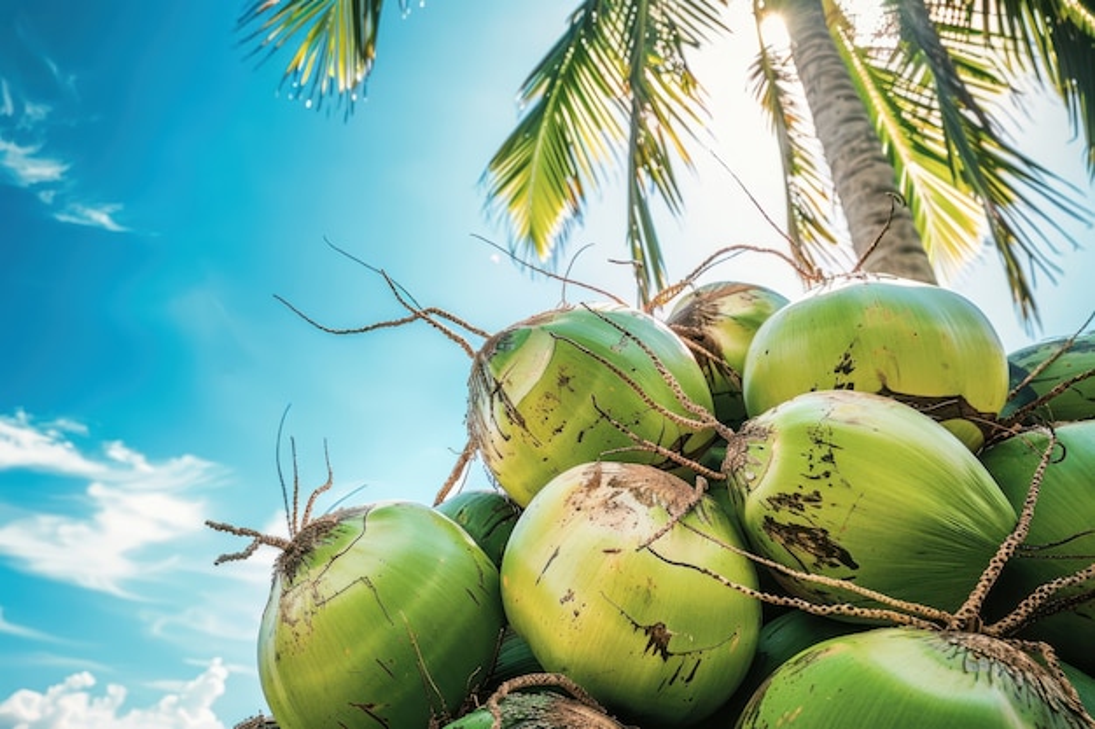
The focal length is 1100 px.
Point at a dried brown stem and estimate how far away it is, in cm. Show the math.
Position in the image: (1006, 548)
Edge pixels: (962, 628), (1055, 434)
Size in the image = sqrt((1055 - 962)^2 + (628 - 434)^2) = 215 px
Actual size: about 14.6 cm
Distance from the camera = focal length * actual size / size in the image = 1100 * 14.6 / 215 = 74.7 cm
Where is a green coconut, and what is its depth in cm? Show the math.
Position in the image: (866, 499)
Edge pixels: (730, 450), (996, 544)
Size in the image = sqrt((996 - 730)^2 + (544 - 450)^2) = 282 px
Actual size: about 20.8 cm
Distance from the camera = focal length * actual size / size in the image = 1100 * 20.8 / 282 = 81.1 cm
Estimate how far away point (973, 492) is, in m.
0.813
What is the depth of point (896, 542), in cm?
79.6
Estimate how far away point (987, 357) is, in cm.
93.1
